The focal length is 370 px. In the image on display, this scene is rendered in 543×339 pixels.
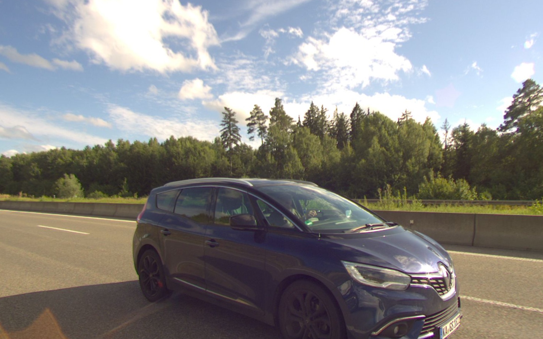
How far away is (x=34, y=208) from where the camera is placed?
1384 inches

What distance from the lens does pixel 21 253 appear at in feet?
31.7

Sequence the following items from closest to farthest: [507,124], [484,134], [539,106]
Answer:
[539,106] → [484,134] → [507,124]

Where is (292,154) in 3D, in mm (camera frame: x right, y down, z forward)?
(4525, -2818, 75414)

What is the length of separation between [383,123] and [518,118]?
20.9 m

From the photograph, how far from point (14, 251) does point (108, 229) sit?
555cm

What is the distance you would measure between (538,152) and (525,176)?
3.38 m

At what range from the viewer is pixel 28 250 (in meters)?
10.1

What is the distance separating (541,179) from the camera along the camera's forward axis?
46.0 metres

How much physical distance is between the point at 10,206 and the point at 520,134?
2496 inches

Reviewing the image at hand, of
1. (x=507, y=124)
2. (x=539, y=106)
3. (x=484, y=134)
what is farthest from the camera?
(x=507, y=124)

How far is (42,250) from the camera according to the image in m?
10.0

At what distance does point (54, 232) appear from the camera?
586 inches

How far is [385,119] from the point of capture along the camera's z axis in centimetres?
6583

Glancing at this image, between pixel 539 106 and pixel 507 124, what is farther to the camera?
pixel 507 124

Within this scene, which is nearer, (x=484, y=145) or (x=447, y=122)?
(x=484, y=145)

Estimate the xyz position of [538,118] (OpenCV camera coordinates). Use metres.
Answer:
(36.93, -6.80, 49.12)

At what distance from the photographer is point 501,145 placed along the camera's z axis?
51.3m

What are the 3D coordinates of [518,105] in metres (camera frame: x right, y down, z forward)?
(38.02, -9.50, 54.98)

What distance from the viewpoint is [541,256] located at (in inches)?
293

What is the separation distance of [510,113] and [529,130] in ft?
26.2

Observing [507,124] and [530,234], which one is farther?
[507,124]

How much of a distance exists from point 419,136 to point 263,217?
54313 mm
